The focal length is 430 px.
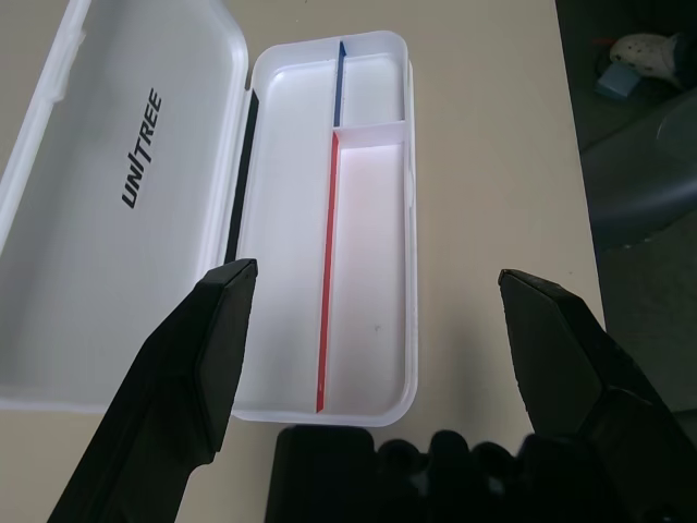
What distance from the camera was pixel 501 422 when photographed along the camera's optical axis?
0.529ft

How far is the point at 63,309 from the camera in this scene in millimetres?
131

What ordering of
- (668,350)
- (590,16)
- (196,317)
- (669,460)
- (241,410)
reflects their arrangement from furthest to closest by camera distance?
(590,16) > (668,350) > (241,410) > (196,317) > (669,460)

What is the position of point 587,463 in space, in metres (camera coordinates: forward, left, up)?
(0.062, -0.035, -0.029)

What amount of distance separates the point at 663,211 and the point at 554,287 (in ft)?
1.047

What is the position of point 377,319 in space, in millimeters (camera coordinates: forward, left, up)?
(183, -12, -24)

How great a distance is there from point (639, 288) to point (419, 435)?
35.69 inches

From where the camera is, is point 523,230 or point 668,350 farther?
point 668,350

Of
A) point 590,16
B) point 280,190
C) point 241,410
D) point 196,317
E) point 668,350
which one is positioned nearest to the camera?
point 196,317

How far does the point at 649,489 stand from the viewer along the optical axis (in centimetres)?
6.7

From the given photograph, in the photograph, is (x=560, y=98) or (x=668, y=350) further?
(x=668, y=350)

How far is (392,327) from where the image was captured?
0.181m

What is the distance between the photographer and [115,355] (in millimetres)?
146

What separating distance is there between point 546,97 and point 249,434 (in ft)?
0.682

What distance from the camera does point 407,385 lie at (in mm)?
170

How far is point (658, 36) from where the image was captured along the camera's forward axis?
995mm

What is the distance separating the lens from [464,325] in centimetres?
17.8

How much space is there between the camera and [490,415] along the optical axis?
0.163 m

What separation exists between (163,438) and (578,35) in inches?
55.39

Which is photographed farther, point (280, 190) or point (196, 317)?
point (280, 190)

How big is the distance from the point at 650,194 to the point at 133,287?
37.3 centimetres

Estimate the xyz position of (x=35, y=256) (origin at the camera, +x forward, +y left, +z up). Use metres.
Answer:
(0.124, 0.091, 0.002)

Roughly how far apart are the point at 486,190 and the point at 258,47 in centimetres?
16.8
